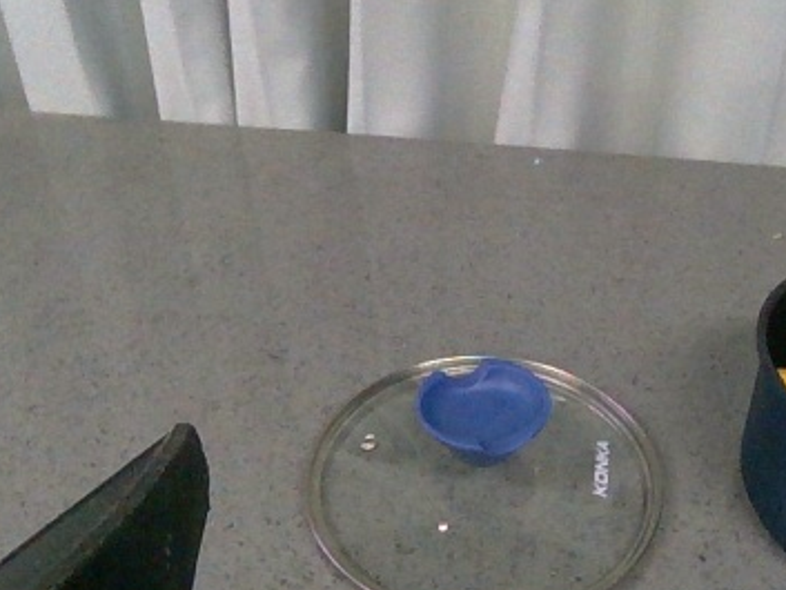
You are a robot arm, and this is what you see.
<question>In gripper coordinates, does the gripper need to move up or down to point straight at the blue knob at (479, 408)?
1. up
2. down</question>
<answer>2</answer>
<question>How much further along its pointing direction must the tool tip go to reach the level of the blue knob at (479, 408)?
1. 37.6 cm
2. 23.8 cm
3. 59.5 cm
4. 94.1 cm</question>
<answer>2</answer>
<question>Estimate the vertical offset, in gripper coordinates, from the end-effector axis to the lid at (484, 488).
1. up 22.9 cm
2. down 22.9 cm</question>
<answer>2</answer>
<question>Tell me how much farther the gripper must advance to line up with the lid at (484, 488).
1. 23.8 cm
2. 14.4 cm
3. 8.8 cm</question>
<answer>1</answer>
